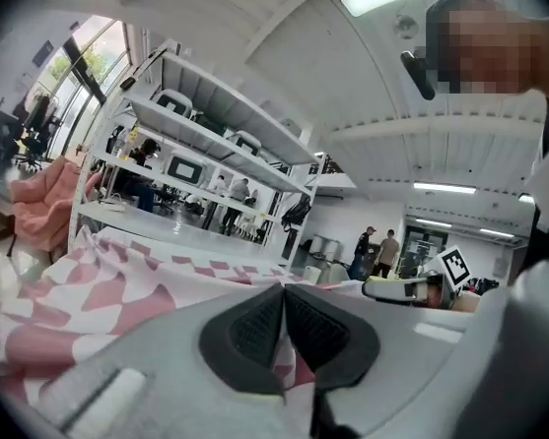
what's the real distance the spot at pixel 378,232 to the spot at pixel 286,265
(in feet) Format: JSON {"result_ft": 13.7}
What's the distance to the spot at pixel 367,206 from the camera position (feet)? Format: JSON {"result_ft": 15.5}
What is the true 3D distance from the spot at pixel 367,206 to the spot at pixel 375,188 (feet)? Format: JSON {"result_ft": 3.5}
